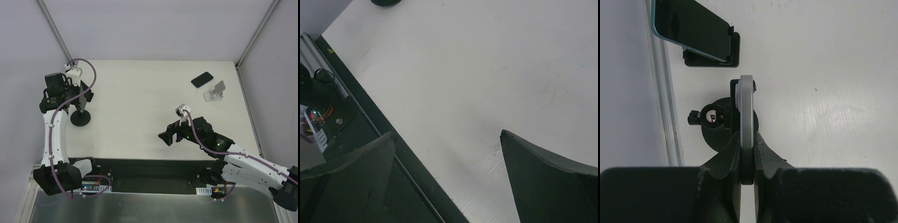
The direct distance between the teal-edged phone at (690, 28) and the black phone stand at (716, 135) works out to 0.194 meters.
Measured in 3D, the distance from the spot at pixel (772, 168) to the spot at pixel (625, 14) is 0.468 meters.
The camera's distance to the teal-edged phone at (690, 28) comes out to 0.257 meters.
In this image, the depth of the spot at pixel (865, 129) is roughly 0.344 meters.
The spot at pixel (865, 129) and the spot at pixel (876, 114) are 0.034 meters apart.
